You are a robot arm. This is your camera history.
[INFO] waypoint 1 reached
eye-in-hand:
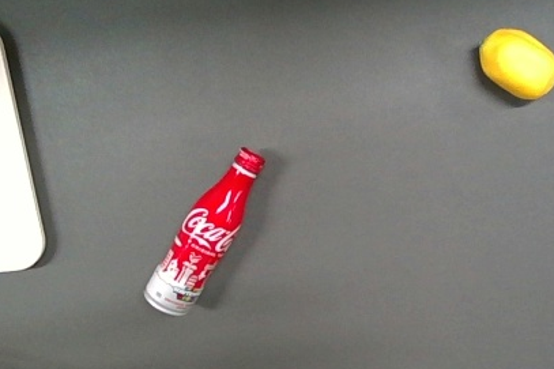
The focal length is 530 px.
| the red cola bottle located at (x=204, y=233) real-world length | 192 mm |
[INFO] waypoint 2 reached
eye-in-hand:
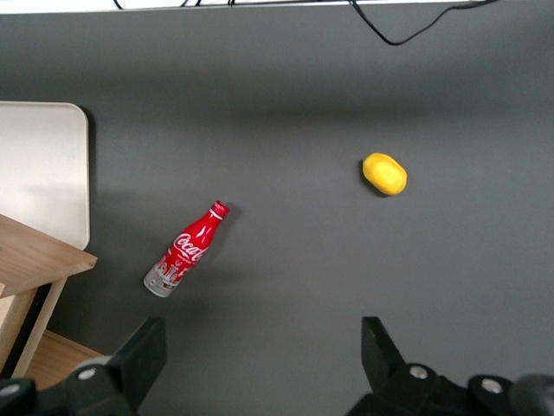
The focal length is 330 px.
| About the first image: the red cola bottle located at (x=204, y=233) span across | 52 mm |
